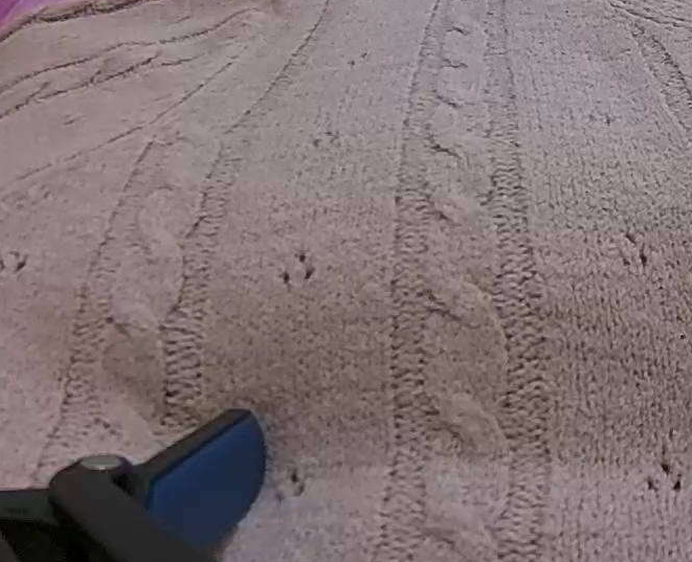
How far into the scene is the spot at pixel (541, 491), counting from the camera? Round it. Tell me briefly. Around 13 centimeters.
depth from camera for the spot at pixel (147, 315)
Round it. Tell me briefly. Approximately 17 centimeters.
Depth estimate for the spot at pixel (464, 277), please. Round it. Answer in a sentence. Its depth is about 15 centimeters.
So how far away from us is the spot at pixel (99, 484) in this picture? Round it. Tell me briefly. 9 centimeters, roughly.
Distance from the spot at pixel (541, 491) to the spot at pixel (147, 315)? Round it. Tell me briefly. roughly 9 centimeters
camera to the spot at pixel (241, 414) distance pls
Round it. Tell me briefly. Somewhere near 14 centimeters.
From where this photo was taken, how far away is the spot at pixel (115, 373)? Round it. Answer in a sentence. It's 16 centimeters away.
